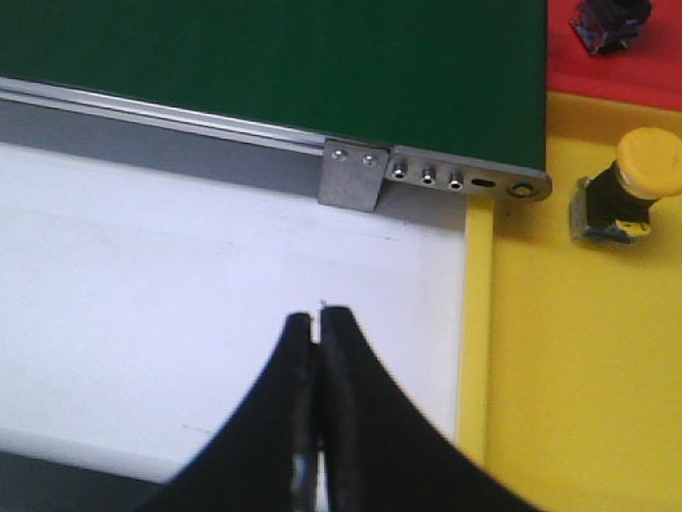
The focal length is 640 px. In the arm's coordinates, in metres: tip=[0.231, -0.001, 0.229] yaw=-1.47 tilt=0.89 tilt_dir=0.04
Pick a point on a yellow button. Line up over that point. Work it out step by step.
Yellow button: at (656, 162)
Where the gripper would land: (302, 484)
Gap right in the picture ≈ 0.171 m
Gap up in the picture ≈ 0.133 m
Picture right, in the arm's axes = (cos(yaw), sin(yaw)) = (cos(-1.47), sin(-1.47)) = (0.101, -0.995)
Picture up, in the arm's axes = (-sin(yaw), cos(yaw)) = (0.995, 0.101)
Move = gap right * picture right + gap up * picture up = 0.171 * (0.101, -0.995) + 0.133 * (0.995, 0.101) = (0.150, -0.157) m
Target = tip + move = (0.231, -0.001) + (0.150, -0.157) = (0.381, -0.158) m
Length of the move = sqrt(0.150^2 + (-0.157)^2) = 0.217 m
Already lined up (within 0.02 m)? 0.217 >= 0.02, so no
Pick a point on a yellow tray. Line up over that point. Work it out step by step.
Yellow tray: at (595, 394)
Where the gripper would land: (302, 484)
Gap right in the picture ≈ 0.152 m
Gap up in the picture ≈ 0.041 m
Picture right, in the arm's axes = (cos(yaw), sin(yaw)) = (cos(-1.47), sin(-1.47)) = (0.101, -0.995)
Picture up, in the arm's axes = (-sin(yaw), cos(yaw)) = (0.995, 0.101)
Move = gap right * picture right + gap up * picture up = 0.152 * (0.101, -0.995) + 0.041 * (0.995, 0.101) = (0.056, -0.147) m
Target = tip + move = (0.231, -0.001) + (0.056, -0.147) = (0.287, -0.148) m
Length of the move = sqrt(0.056^2 + (-0.147)^2) = 0.157 m
Already lined up (within 0.02 m)? 0.157 >= 0.02, so no
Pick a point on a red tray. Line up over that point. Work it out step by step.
Red tray: at (676, 68)
Where the gripper would land: (302, 484)
Gap right in the picture ≈ 0.255 m
Gap up in the picture ≈ 0.254 m
Picture right, in the arm's axes = (cos(yaw), sin(yaw)) = (cos(-1.47), sin(-1.47)) = (0.101, -0.995)
Picture up, in the arm's axes = (-sin(yaw), cos(yaw)) = (0.995, 0.101)
Move = gap right * picture right + gap up * picture up = 0.255 * (0.101, -0.995) + 0.254 * (0.995, 0.101) = (0.278, -0.228) m
Target = tip + move = (0.231, -0.001) + (0.278, -0.228) = (0.509, -0.229) m
Length of the move = sqrt(0.278^2 + (-0.228)^2) = 0.360 m
Already lined up (within 0.02 m)? 0.360 >= 0.02, so no
